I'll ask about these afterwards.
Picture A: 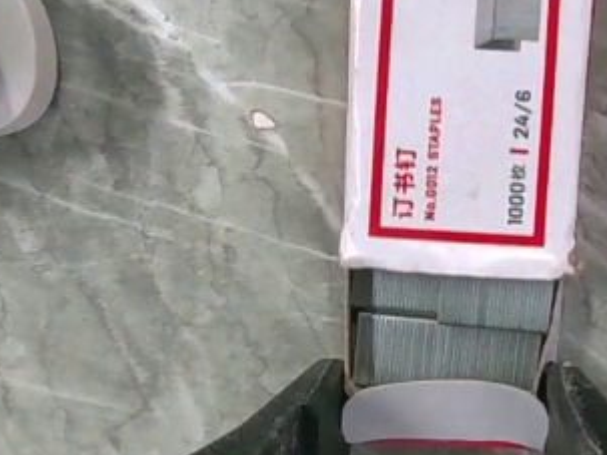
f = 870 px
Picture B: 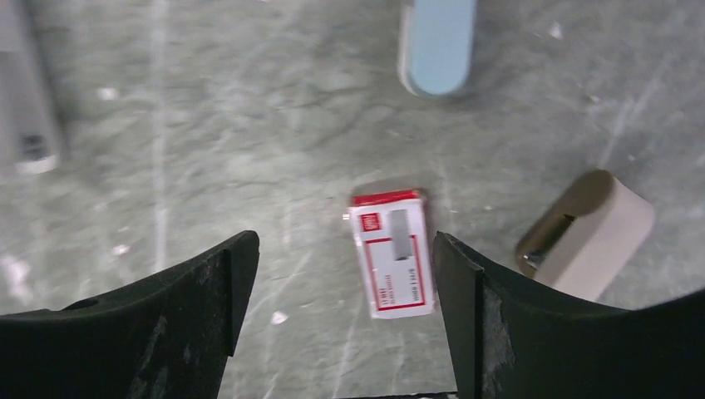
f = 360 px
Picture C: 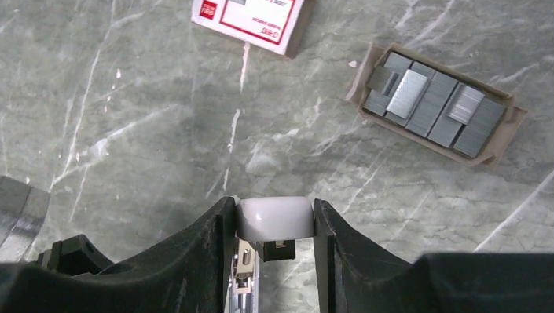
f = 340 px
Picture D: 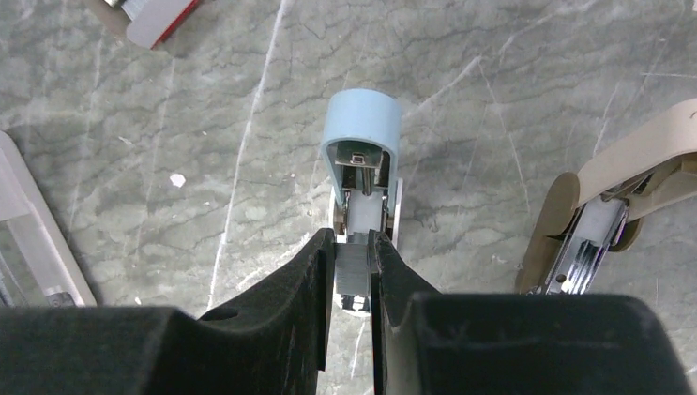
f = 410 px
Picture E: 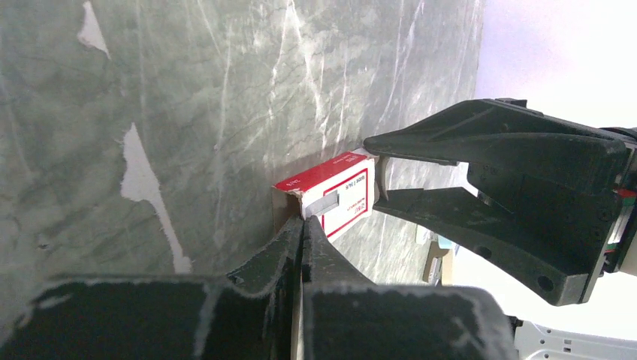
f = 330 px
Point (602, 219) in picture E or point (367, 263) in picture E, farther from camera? Point (367, 263) in picture E
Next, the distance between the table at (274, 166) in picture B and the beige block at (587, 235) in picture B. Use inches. 6.1 inches
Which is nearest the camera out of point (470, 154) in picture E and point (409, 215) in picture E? Point (470, 154) in picture E
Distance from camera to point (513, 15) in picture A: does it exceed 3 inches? Yep
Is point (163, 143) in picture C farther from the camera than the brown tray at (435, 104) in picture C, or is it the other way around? Point (163, 143) in picture C
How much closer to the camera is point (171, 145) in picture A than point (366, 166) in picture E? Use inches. 1.1 inches
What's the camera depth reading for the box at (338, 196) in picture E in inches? 6.4 inches
